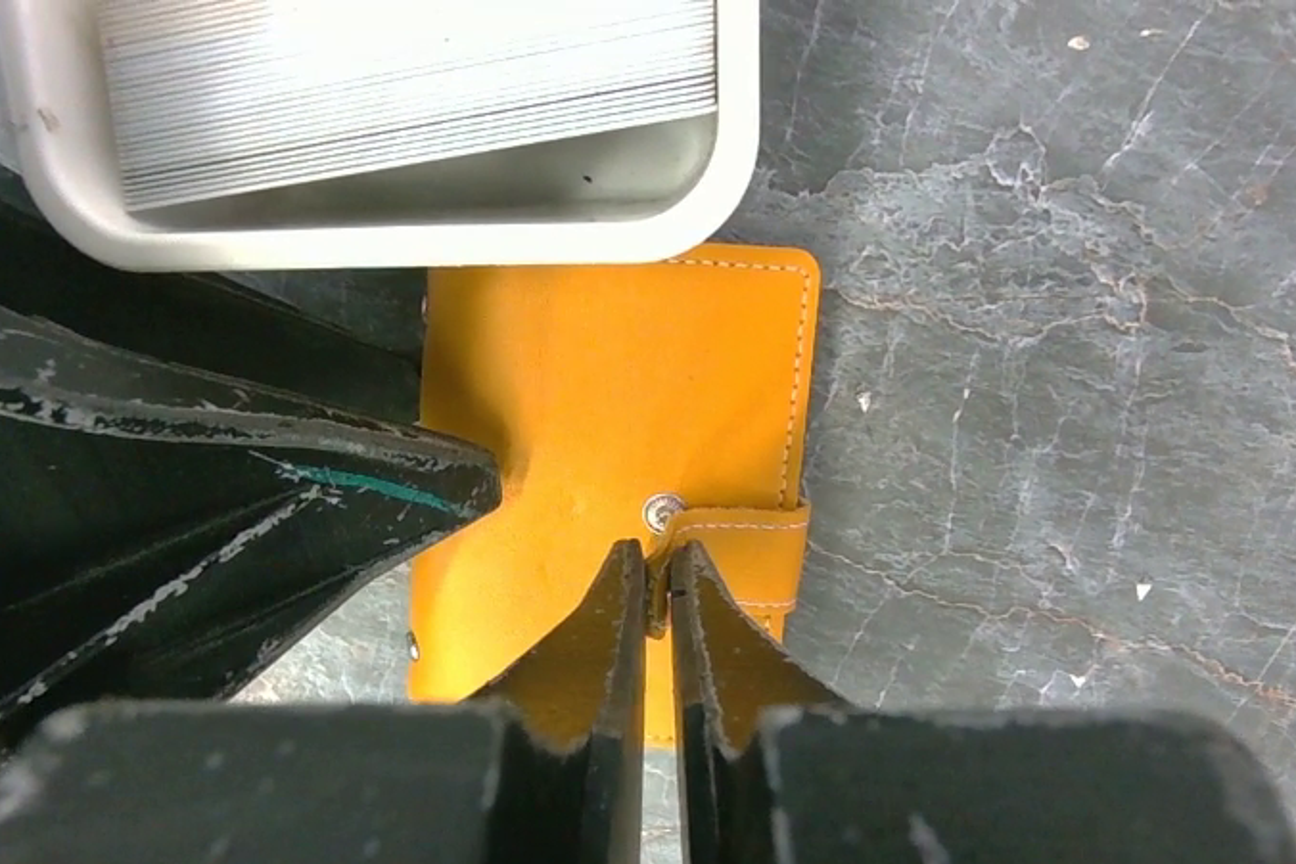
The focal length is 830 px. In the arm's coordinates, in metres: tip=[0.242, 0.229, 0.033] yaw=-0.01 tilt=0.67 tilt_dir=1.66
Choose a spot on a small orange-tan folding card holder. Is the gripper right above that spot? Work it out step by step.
Small orange-tan folding card holder: pixel (620, 372)
Where the gripper would land: (671, 510)
Offset right in the picture ≈ -0.007 m
Offset up in the picture ≈ 0.032 m
Picture right, in the arm's axes = (cos(yaw), sin(yaw)) = (cos(-0.01), sin(-0.01)) = (1.000, -0.010)
Picture up, in the arm's axes = (-sin(yaw), cos(yaw)) = (0.010, 1.000)
Move = offset right · picture right + offset up · picture up = -0.007 · (1.000, -0.010) + 0.032 · (0.010, 1.000) = (-0.007, 0.032) m
Target = tip + move = (0.242, 0.229) + (-0.007, 0.032) = (0.235, 0.261) m
Length of the move = √((-0.007)² + 0.032²) = 0.033 m
Lined up (within 0.02 m)? 0.033 ≥ 0.02, so no
